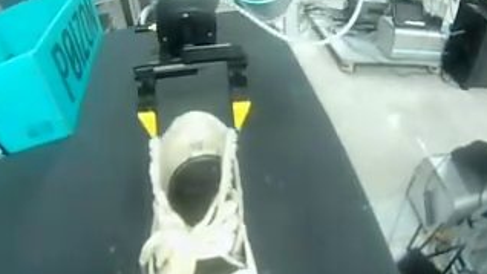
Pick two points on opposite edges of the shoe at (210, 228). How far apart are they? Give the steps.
Physical size ≈ 7.9 cm
Endpoints: (149, 238), (244, 224)
Size in the image = √((244 - 149)² + (238 - 224)²) = 96 px
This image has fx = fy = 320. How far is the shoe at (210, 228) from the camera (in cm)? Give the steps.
Distance = focal length × physical size / size in the image = 320 × 7.9 / 96 = 26.3 cm
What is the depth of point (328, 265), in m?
0.307
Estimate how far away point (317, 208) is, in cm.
34.9
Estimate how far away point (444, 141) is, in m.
1.379
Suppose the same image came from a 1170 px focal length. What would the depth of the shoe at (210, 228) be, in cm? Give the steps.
Distance = focal length × physical size / size in the image = 1170 × 7.9 / 96 = 96.3 cm
